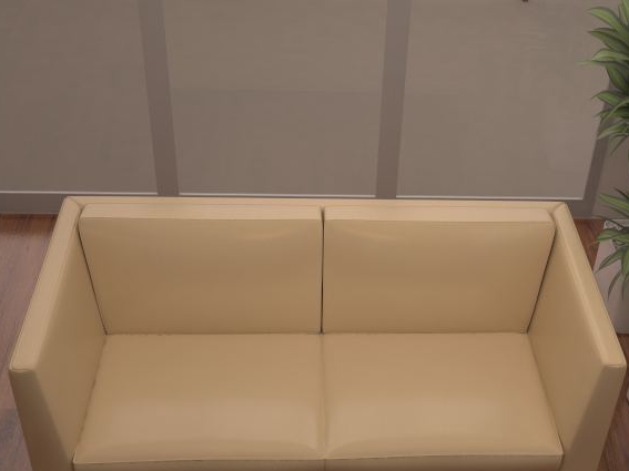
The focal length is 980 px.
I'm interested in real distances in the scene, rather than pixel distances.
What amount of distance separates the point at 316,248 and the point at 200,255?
1.28 feet

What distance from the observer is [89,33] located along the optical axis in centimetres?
420

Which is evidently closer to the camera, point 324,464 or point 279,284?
point 324,464

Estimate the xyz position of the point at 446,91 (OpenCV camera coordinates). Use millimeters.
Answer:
(590, -643, 4358)

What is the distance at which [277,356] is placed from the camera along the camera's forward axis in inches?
133

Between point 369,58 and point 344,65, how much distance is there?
12 cm

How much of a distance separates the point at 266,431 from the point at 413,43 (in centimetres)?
192

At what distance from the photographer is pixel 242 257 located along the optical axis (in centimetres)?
332

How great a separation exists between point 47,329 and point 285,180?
1901 mm

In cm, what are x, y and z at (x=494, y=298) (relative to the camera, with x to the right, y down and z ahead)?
(64, 22, 342)

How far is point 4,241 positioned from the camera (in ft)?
15.0

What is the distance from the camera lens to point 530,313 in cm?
348

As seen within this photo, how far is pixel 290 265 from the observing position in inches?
132

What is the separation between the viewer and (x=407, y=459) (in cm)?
304

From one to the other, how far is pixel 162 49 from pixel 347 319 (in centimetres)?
152

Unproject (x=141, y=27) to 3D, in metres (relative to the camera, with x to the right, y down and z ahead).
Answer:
(-0.71, -0.86, 4.17)

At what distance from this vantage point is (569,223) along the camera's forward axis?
3.38 m

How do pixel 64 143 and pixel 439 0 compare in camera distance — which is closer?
pixel 439 0

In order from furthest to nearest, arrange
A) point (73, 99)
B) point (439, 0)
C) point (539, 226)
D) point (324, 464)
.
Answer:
point (73, 99) → point (439, 0) → point (539, 226) → point (324, 464)

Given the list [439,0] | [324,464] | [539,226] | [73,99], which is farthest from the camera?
[73,99]

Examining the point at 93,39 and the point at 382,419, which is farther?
the point at 93,39

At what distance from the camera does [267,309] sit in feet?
11.2

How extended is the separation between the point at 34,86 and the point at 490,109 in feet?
6.53
